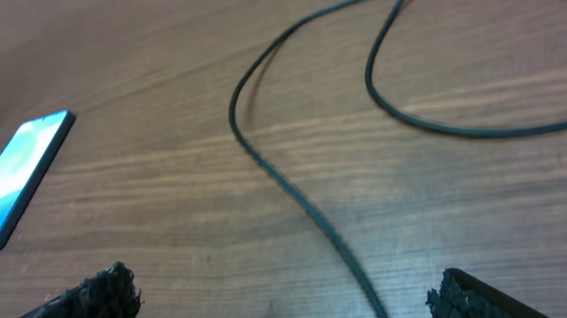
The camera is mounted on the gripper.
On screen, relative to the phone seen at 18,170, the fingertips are lower.
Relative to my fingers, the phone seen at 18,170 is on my left.
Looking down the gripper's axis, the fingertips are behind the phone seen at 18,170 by 0.19 meters.
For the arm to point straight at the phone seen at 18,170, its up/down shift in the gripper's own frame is 0.05 meters down.
